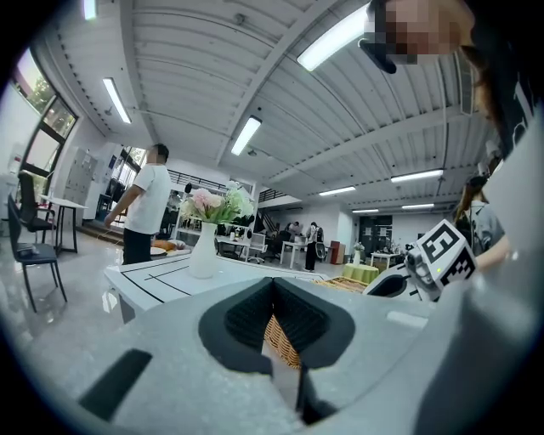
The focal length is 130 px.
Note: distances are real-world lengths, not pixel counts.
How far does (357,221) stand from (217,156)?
6.405 meters

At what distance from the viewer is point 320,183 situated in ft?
14.054

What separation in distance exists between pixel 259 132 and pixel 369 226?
5.863m

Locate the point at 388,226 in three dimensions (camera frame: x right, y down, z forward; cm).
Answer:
(511.0, 50.6, 455.1)

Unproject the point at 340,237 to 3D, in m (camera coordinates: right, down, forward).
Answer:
(2.920, 0.970, 5.118)

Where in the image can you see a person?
[144,205]

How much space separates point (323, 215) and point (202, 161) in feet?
16.546

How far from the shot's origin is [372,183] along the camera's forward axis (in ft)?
11.236

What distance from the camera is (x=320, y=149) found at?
2608 millimetres

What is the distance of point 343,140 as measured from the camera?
2.170 metres

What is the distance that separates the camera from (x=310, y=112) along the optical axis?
1.737 m

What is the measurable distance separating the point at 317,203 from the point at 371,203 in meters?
2.486

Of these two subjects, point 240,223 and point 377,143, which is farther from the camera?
point 240,223

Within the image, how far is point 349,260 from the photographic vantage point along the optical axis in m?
5.190

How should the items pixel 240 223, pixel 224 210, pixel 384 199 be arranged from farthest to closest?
pixel 384 199, pixel 240 223, pixel 224 210

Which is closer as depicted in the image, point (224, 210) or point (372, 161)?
point (224, 210)

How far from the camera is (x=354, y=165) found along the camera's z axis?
286.3cm

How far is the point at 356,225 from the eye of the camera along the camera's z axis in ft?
17.857
